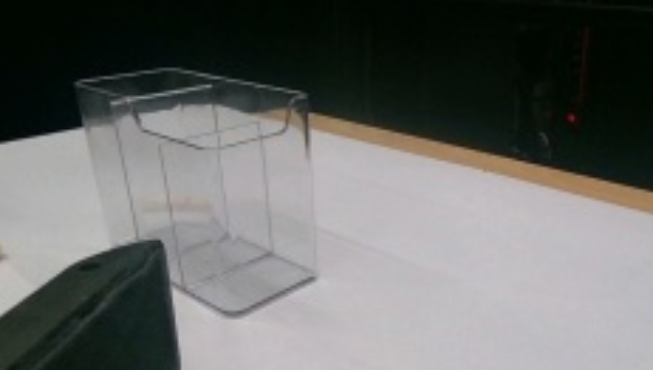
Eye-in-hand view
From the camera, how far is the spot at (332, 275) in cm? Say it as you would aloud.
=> Thirty-four centimetres.
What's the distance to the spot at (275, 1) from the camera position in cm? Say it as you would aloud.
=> One hundred fifty-nine centimetres.
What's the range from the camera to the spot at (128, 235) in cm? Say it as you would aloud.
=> Thirty-seven centimetres.
